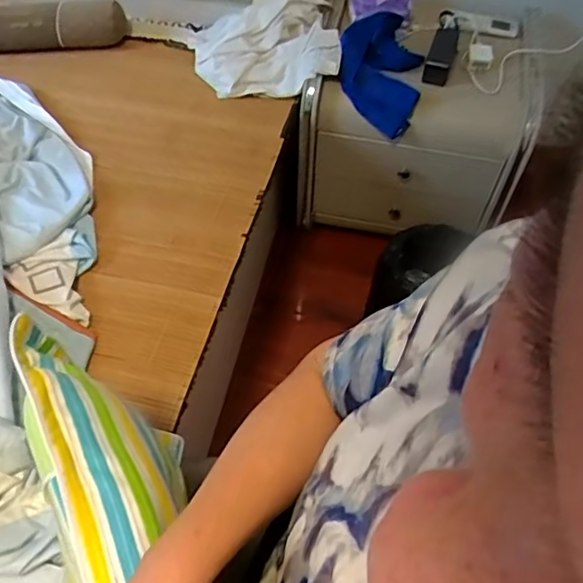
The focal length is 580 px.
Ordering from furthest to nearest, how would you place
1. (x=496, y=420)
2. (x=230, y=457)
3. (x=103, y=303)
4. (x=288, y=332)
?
(x=288, y=332), (x=103, y=303), (x=230, y=457), (x=496, y=420)

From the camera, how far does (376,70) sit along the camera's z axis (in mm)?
1267

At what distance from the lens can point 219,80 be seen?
1272 millimetres

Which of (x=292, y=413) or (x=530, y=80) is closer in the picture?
(x=292, y=413)

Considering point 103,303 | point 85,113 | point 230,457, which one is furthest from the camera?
point 85,113

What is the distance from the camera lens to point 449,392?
12.73 inches

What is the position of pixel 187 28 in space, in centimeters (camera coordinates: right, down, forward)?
(-25.7, -64.7, 141.1)

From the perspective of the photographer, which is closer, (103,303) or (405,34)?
(103,303)

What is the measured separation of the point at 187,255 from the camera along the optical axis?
39.39 inches

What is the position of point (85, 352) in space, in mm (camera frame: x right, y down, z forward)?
(-308, 92, 866)

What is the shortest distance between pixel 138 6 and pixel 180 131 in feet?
1.390

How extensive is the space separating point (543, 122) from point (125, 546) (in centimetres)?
109.9

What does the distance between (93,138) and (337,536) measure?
1023 mm

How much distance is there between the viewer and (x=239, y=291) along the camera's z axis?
980 millimetres

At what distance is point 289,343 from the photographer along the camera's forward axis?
1.439 metres

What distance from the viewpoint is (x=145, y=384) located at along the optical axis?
0.855 metres

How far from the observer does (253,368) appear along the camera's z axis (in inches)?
54.20

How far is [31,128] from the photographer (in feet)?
3.747

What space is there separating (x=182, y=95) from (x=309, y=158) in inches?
12.46

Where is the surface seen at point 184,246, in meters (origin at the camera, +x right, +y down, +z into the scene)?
(-0.188, -0.078, 1.016)

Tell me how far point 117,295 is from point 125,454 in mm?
502

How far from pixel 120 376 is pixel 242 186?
44.2 centimetres
